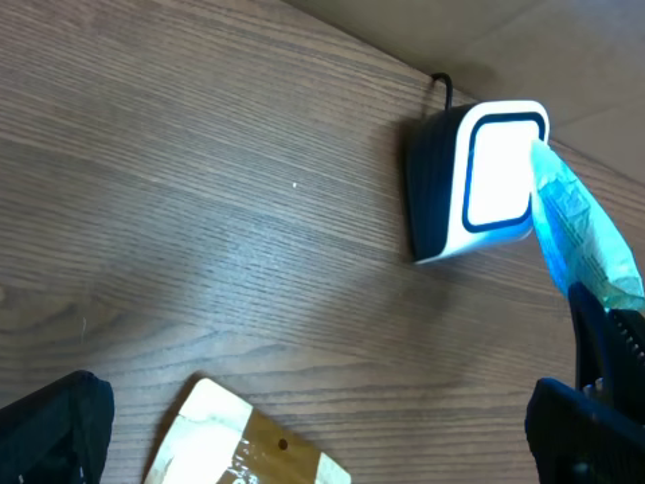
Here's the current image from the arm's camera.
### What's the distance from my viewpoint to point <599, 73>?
0.339 m

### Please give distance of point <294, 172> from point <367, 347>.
0.153 m

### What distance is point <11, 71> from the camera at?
0.263 m

